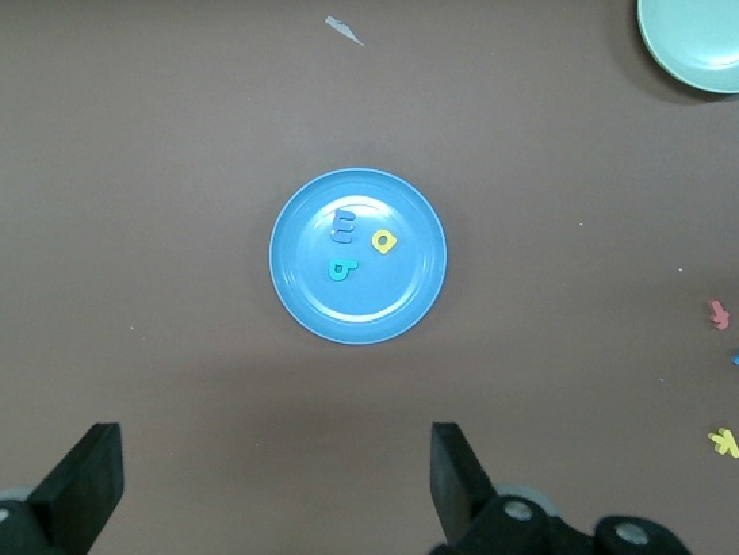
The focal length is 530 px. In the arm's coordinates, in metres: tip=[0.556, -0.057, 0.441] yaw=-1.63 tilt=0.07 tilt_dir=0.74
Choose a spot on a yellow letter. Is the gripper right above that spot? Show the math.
Yellow letter: at (385, 242)
Spot straight below the gripper: (324, 276)
Error right in the picture ≈ 0.070 m
Error up in the picture ≈ 0.037 m
Picture right, in the arm's axes = (cos(yaw), sin(yaw)) = (cos(-1.63), sin(-1.63)) = (-0.059, -0.998)
Picture up, in the arm's axes = (-sin(yaw), cos(yaw)) = (0.998, -0.059)
Move = error right × picture right + error up × picture up = 0.070 × (-0.059, -0.998) + 0.037 × (0.998, -0.059) = (0.033, -0.072) m
New position = tip + move = (0.556, -0.057) + (0.033, -0.072) = (0.589, -0.129) m
Distance to move = √(0.033² + (-0.072)²) = 0.079 m
Lined up (within 0.02 m)? 0.079 ≥ 0.02, so no
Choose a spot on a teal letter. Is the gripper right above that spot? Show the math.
Teal letter: at (341, 268)
Spot straight below the gripper: (324, 276)
Error right in the picture ≈ 0.021 m
Error up in the picture ≈ 0.008 m
Picture right, in the arm's axes = (cos(yaw), sin(yaw)) = (cos(-1.63), sin(-1.63)) = (-0.059, -0.998)
Picture up, in the arm's axes = (-sin(yaw), cos(yaw)) = (0.998, -0.059)
Move = error right × picture right + error up × picture up = 0.021 × (-0.059, -0.998) + 0.008 × (0.998, -0.059) = (0.007, -0.021) m
New position = tip + move = (0.556, -0.057) + (0.007, -0.021) = (0.563, -0.078) m
Distance to move = √(0.007² + (-0.021)²) = 0.022 m
Lined up (within 0.02 m)? 0.022 ≥ 0.02, so no
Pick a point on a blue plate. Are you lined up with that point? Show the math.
Blue plate: at (409, 291)
Spot straight below the gripper: (324, 276)
Error right in the picture ≈ 0.097 m
Error up in the picture ≈ -0.019 m
Picture right, in the arm's axes = (cos(yaw), sin(yaw)) = (cos(-1.63), sin(-1.63)) = (-0.059, -0.998)
Picture up, in the arm's axes = (-sin(yaw), cos(yaw)) = (0.998, -0.059)
Move = error right × picture right + error up × picture up = 0.097 × (-0.059, -0.998) + (-0.019) × (0.998, -0.059) = (-0.025, -0.096) m
New position = tip + move = (0.556, -0.057) + (-0.025, -0.096) = (0.531, -0.153) m
Distance to move = √((-0.025)² + (-0.096)²) = 0.099 m
Lined up (within 0.02 m)? 0.099 ≥ 0.02, so no
